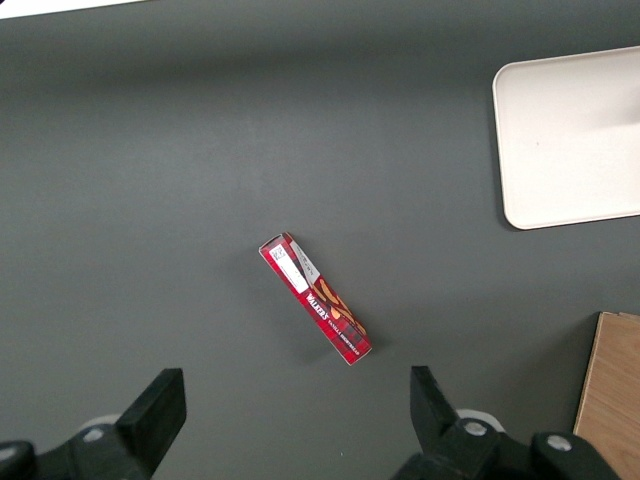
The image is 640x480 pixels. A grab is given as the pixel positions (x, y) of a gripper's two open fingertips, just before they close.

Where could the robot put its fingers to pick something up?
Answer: [[297, 316], [335, 286]]

